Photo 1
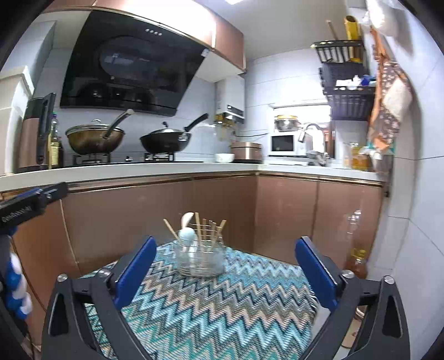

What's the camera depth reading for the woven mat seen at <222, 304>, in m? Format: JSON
{"estimate_m": 0.355}
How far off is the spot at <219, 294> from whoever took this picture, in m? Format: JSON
{"estimate_m": 0.398}
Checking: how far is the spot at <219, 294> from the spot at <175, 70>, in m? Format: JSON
{"estimate_m": 1.203}
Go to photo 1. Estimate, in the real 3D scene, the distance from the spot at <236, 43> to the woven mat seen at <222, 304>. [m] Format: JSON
{"estimate_m": 1.745}
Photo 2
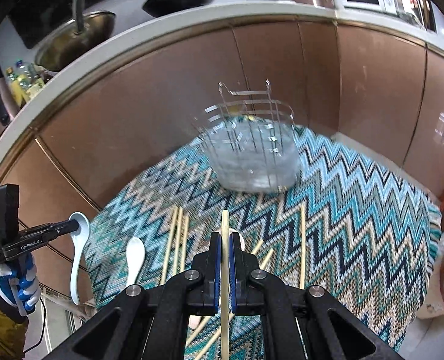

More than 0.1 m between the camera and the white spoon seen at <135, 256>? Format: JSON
{"estimate": true}
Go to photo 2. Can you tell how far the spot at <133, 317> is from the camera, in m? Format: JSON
{"estimate_m": 0.049}
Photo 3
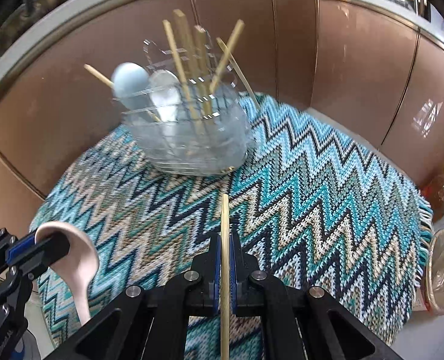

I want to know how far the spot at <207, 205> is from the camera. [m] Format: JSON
{"estimate_m": 0.218}
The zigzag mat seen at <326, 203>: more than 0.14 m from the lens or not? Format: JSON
{"estimate": true}
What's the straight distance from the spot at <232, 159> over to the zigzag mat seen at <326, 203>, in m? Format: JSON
{"estimate_m": 0.123}
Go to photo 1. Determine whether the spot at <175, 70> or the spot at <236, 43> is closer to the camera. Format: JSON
{"estimate": "spot at <175, 70>"}
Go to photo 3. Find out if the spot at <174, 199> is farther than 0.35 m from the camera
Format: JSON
{"estimate": false}
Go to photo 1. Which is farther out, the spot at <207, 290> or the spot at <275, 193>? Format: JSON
{"estimate": "spot at <275, 193>"}
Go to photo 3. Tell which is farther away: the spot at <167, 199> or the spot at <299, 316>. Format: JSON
{"estimate": "spot at <167, 199>"}
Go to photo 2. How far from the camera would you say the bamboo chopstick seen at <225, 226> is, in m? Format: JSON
{"estimate_m": 0.125}
